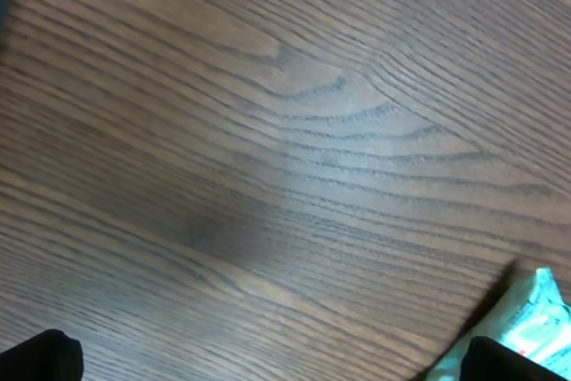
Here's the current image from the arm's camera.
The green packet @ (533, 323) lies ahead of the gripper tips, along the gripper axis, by 0.110 m.
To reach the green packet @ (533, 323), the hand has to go right.
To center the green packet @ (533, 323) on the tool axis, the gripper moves 0.154 m to the right and 0.088 m down.
